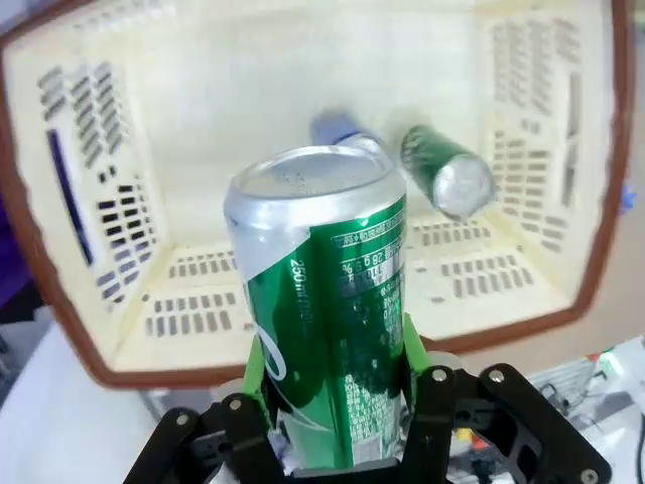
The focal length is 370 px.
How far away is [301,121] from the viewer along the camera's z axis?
349mm

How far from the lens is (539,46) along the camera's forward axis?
22.5cm

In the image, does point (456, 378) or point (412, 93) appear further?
point (412, 93)

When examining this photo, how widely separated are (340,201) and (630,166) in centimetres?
55.1

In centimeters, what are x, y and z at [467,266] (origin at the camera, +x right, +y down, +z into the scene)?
(12.8, 1.6, 30.5)

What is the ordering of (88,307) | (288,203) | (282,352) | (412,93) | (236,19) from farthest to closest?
(412,93) > (236,19) > (88,307) > (282,352) > (288,203)

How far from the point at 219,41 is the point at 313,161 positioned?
276mm

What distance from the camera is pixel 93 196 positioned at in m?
0.243

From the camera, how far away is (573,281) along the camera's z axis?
0.760ft

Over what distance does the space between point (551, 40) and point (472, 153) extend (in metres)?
0.117

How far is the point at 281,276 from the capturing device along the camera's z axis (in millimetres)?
98

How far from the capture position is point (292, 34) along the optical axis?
307mm

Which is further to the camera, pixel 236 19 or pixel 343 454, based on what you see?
pixel 236 19

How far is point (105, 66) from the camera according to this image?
250mm

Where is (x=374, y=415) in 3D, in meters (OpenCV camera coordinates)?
(0.019, 0.061, 0.122)

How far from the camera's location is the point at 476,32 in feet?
1.023

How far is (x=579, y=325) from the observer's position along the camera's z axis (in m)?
0.534

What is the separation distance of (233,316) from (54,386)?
4.225 feet

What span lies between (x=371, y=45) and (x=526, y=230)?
232mm

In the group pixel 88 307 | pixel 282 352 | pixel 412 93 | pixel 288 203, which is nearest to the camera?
pixel 288 203

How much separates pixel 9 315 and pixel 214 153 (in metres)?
0.737

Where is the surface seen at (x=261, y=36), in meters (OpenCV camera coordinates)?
(-0.058, -0.202, 0.305)

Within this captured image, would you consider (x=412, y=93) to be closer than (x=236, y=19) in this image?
No
